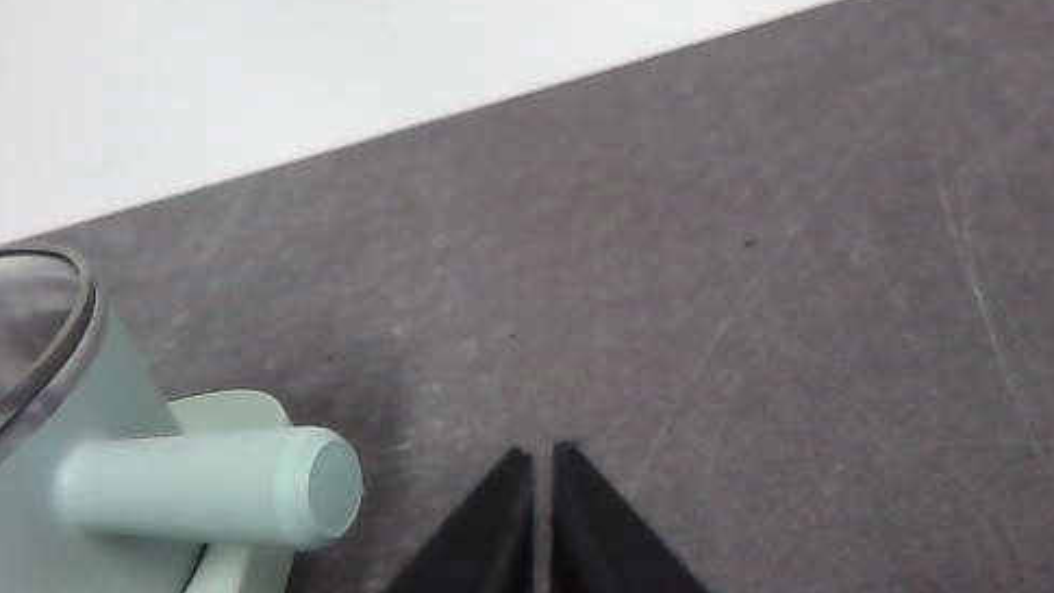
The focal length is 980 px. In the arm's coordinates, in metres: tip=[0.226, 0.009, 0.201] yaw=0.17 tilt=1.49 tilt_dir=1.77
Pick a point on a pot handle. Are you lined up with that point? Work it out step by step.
Pot handle: pixel (211, 489)
Going straight down, the gripper lands: below the image
Gap right in the image: about -0.110 m
Gap up in the image: about 0.105 m
Image right, in the arm's axes = (cos(yaw), sin(yaw)) = (cos(0.17), sin(0.17)) = (0.986, 0.169)
Image up, in the arm's axes = (-sin(yaw), cos(yaw)) = (-0.169, 0.986)
Move = gap right * image right + gap up * image up = -0.110 * (0.986, 0.169) + 0.105 * (-0.169, 0.986) = (-0.126, 0.085) m
New position = tip + move = (0.226, 0.009) + (-0.126, 0.085) = (0.100, 0.094) m
Length of the move = sqrt((-0.126)^2 + 0.085^2) = 0.152 m
Lined up (within 0.02 m)? 0.152 >= 0.02, so no
